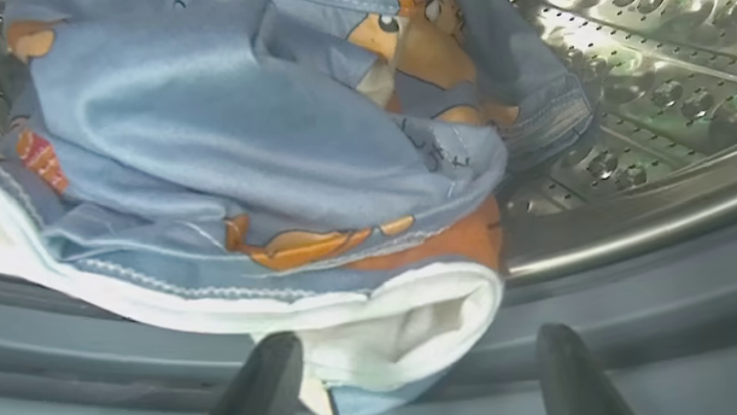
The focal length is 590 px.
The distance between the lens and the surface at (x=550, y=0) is 36.4 cm.
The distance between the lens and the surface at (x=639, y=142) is 28.0 cm.
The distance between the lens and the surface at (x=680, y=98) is 27.7 cm.
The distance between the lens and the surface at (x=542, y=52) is 31.5 cm.
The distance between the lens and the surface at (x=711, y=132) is 25.9 cm.
